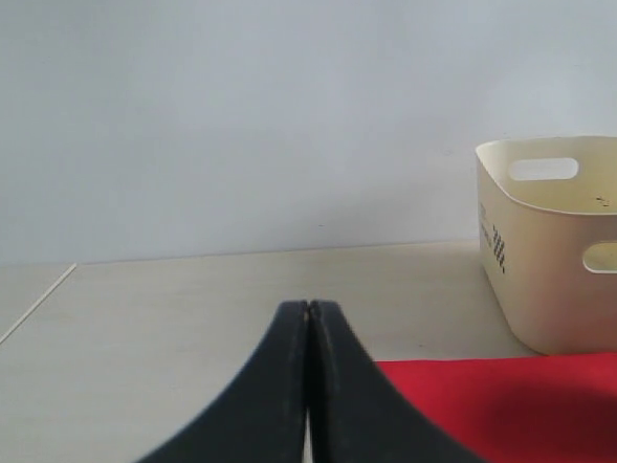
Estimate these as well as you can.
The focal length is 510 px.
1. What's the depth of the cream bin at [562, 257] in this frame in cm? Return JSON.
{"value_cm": 41.1}
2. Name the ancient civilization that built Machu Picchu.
The Inca
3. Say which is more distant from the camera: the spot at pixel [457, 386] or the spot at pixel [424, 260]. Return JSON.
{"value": "spot at pixel [424, 260]"}
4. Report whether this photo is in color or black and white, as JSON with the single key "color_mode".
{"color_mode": "color"}
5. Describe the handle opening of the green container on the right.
The container is cream, not green; its opening is a rounded oblong.
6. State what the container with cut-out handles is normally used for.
Storing or carrying items
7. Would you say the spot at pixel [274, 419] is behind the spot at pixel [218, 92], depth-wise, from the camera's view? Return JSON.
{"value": false}
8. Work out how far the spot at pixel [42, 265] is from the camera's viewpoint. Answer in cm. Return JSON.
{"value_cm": 74.3}
